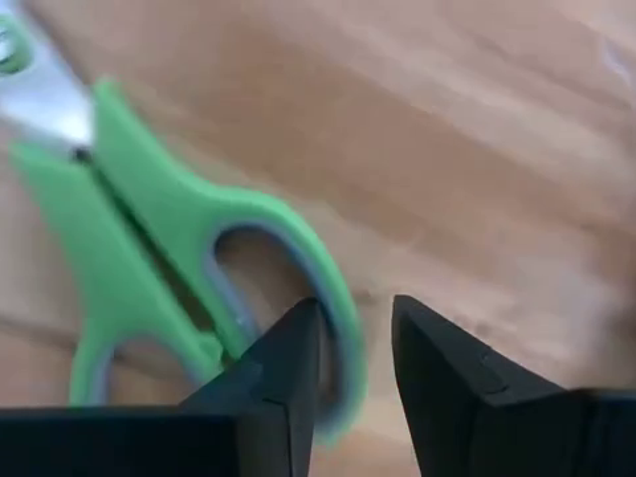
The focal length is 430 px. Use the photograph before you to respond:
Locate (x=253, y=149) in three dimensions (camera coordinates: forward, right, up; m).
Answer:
(0.108, -0.016, 0.022)

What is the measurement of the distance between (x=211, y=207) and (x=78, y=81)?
4.0 cm

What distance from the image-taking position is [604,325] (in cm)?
14.2

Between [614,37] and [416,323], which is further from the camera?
[614,37]

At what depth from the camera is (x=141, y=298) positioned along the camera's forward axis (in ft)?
0.34

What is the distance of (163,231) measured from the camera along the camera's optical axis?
0.10 metres

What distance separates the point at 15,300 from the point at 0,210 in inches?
0.89

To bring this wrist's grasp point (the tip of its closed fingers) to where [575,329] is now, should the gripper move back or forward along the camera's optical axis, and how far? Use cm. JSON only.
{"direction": "forward", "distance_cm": 3.1}

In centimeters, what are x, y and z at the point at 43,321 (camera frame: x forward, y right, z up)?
(10.7, -7.0, -2.1)

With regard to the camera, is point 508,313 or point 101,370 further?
point 508,313

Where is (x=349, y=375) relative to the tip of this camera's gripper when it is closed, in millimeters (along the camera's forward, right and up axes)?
(10, 0, -19)

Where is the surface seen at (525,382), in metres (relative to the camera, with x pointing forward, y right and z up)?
(0.063, 0.030, -0.021)

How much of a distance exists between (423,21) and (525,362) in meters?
0.11

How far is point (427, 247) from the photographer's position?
123 millimetres

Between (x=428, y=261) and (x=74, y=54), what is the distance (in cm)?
10.3

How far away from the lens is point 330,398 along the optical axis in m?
0.12

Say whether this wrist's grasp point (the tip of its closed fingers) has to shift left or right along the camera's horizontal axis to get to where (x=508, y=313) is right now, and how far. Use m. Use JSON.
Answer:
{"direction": "right", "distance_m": 0.050}

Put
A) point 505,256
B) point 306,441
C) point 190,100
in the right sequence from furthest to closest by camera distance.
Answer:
point 505,256 > point 190,100 > point 306,441

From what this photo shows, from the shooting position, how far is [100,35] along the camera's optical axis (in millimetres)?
95

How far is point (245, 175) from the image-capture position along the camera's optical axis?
10.9 cm

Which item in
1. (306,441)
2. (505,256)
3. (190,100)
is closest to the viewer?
(306,441)

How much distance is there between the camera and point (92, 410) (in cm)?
3.6

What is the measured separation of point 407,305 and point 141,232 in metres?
0.07

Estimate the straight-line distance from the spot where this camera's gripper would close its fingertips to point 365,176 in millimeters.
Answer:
36

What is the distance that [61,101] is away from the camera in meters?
0.09

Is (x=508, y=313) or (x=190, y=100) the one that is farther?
(x=508, y=313)

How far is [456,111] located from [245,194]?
60mm
